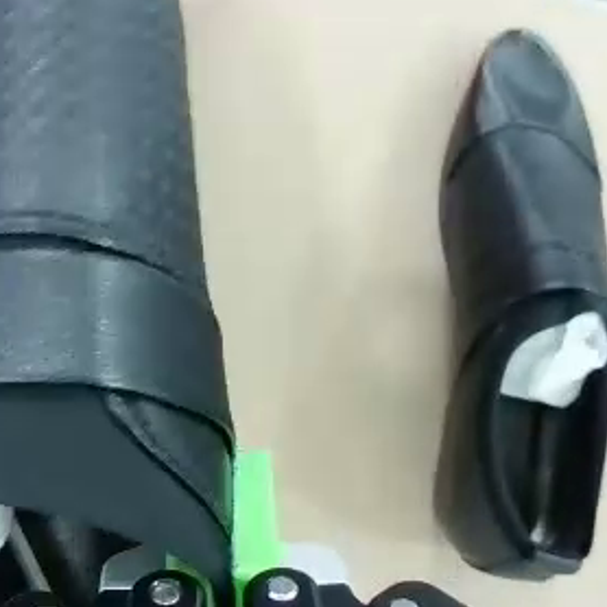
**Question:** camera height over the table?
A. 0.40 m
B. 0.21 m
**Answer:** A

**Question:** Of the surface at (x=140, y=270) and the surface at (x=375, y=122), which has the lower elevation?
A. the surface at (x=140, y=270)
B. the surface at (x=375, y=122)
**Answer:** B

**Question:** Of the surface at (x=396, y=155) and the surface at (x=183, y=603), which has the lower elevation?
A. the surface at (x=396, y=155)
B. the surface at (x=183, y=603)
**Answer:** A

